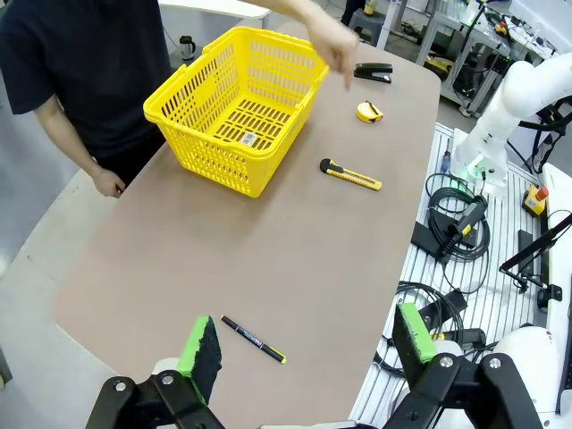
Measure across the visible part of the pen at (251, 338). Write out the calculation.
Real size ~ 13.4 cm
Edge pixels: (220, 317), (285, 361)
Size in pixels = sqrt((285 - 220)**2 + (361 - 317)**2) = 78 px
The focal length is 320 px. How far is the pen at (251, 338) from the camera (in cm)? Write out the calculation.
Depth = focal length * real size / size in pixels = 320 * 13.4 / 78 = 55.0 cm
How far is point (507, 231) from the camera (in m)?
0.854
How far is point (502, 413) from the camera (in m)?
0.064
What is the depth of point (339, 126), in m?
0.787
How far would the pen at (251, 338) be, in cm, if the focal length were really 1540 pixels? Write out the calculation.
Depth = focal length * real size / size in pixels = 1540 * 13.4 / 78 = 264.6 cm
